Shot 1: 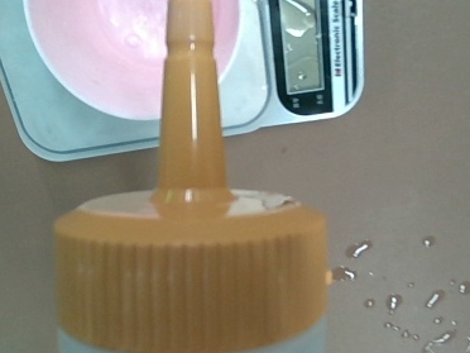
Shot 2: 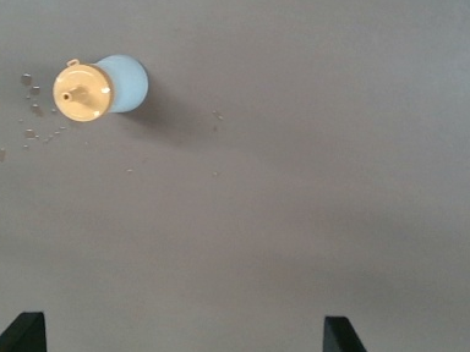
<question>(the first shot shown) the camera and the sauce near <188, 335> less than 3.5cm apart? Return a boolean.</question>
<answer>false</answer>
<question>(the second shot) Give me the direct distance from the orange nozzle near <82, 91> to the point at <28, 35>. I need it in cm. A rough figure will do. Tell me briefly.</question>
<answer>Roughly 21cm.</answer>
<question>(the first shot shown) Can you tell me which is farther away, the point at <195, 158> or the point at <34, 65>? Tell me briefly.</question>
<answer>It's the point at <34, 65>.</answer>
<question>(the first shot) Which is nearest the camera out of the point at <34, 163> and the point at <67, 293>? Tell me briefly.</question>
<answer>Pretty sure it's the point at <67, 293>.</answer>
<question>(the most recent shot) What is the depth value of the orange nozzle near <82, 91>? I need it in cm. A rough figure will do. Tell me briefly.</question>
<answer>42cm.</answer>
